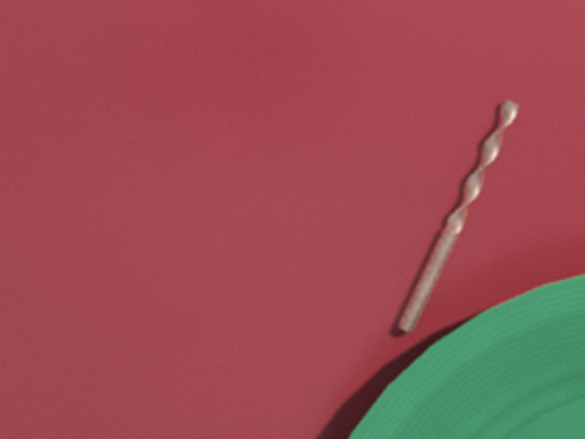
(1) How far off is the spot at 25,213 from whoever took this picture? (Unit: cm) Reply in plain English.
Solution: About 30.4 cm.
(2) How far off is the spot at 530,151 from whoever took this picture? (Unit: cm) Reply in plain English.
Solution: About 30.4 cm.
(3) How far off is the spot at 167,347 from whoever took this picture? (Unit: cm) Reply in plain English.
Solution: About 31.7 cm.
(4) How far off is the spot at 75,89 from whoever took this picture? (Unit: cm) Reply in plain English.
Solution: About 29.4 cm.
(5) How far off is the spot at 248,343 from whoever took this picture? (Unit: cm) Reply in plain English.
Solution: About 31.7 cm.
